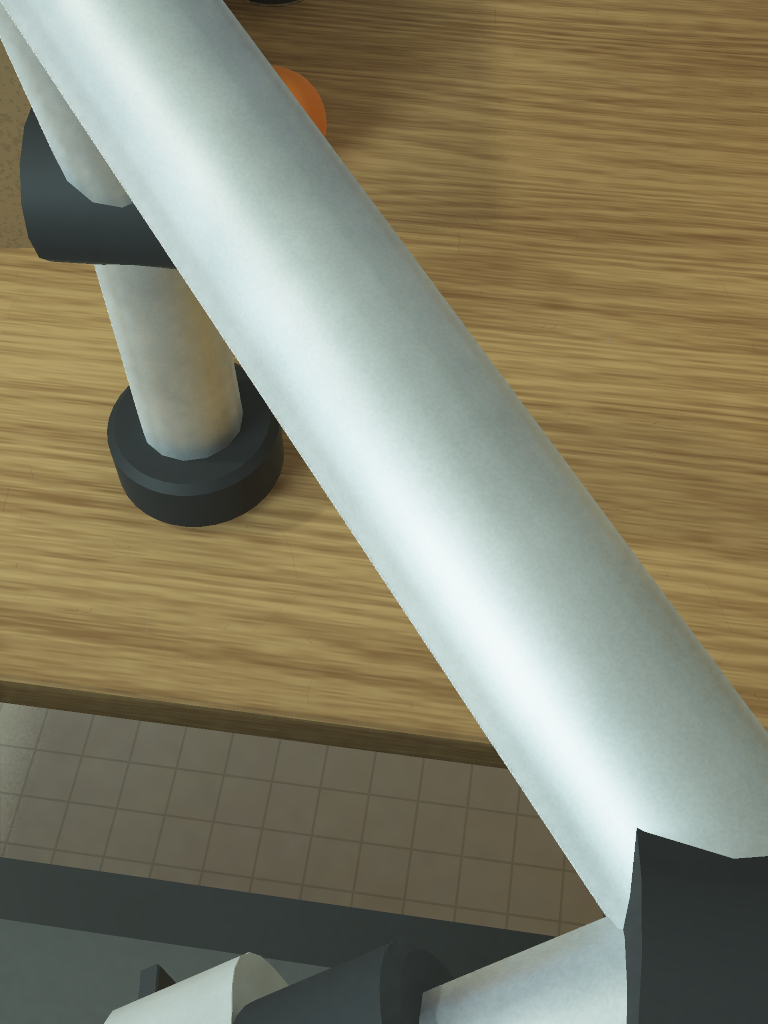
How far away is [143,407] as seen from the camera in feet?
1.918

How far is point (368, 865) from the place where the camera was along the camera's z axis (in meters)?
1.216

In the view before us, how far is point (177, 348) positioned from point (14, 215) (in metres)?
0.226

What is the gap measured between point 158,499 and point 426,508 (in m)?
0.358

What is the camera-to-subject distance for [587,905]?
1.192 meters

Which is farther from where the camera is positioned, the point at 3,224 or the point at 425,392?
the point at 3,224

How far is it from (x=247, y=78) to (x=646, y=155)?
50.1 centimetres

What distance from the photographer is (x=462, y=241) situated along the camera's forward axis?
72.9cm

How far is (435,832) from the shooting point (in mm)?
1232

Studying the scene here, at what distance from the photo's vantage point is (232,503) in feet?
2.023

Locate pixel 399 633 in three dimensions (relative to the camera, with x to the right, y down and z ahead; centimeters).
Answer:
(0.7, 5.6, 59.6)

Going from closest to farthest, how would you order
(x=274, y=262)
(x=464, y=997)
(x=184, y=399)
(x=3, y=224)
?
(x=464, y=997) < (x=274, y=262) < (x=184, y=399) < (x=3, y=224)

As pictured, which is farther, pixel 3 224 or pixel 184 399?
pixel 3 224

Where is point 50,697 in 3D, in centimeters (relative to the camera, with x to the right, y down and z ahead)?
(-15.3, 8.5, 59.8)

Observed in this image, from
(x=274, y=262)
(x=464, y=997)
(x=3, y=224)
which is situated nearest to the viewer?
(x=464, y=997)

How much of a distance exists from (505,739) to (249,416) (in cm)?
37.8

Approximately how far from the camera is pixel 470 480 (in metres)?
0.268

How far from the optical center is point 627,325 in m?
0.693

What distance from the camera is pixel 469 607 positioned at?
0.869 ft

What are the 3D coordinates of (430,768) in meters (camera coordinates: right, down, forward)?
(0.045, 0.249, 1.267)

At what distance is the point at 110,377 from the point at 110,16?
0.376 m

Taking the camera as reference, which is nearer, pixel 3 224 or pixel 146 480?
pixel 146 480

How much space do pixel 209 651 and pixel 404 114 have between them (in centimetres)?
37.1
